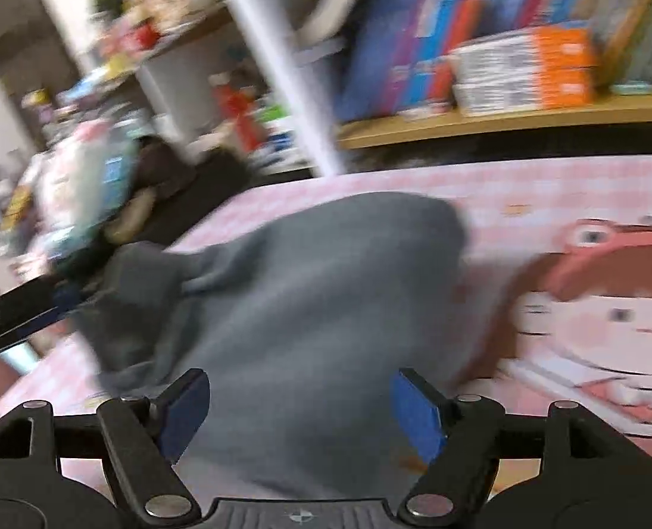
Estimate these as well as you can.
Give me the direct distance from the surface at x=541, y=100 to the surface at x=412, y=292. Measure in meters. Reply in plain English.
Between the surface at x=541, y=100 and the surface at x=412, y=292, the distance is 0.30 m.

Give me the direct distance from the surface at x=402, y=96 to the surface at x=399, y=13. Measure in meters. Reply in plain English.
Between the surface at x=402, y=96 and the surface at x=399, y=13, the distance is 0.11 m.

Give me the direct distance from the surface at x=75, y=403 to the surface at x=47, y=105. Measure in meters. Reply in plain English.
Between the surface at x=75, y=403 and the surface at x=47, y=105, the distance is 1.88 m.

